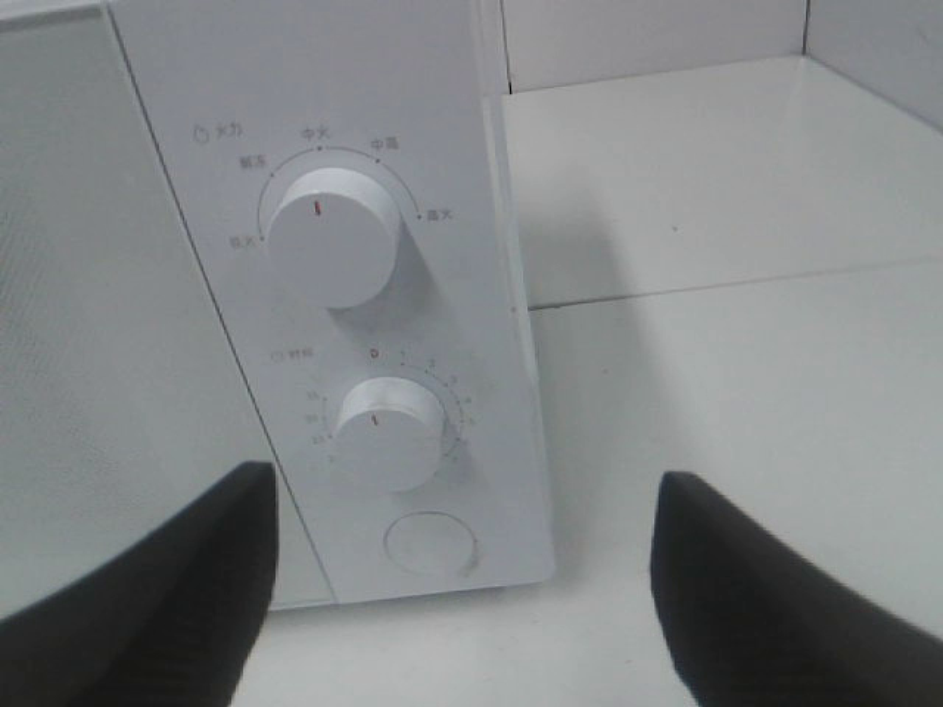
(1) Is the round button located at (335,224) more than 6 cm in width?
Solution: Nope
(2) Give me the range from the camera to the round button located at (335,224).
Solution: 20.4 cm
